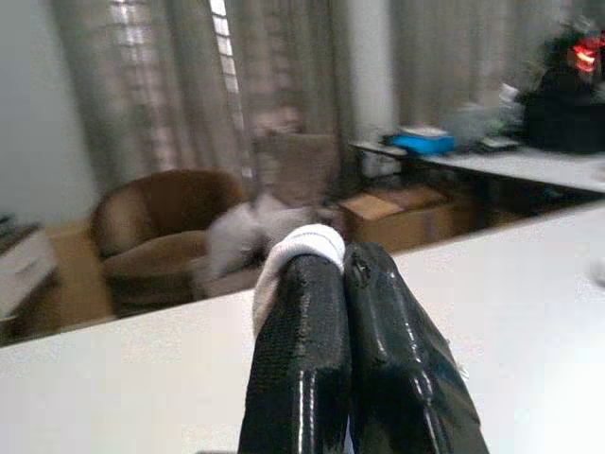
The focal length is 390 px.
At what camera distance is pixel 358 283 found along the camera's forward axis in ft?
0.254

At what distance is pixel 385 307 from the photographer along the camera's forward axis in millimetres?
69

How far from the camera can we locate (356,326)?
0.069 meters

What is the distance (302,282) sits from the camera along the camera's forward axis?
0.241ft

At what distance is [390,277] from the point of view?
0.077 m

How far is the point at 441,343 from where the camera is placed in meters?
0.067

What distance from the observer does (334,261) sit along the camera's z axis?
84 millimetres
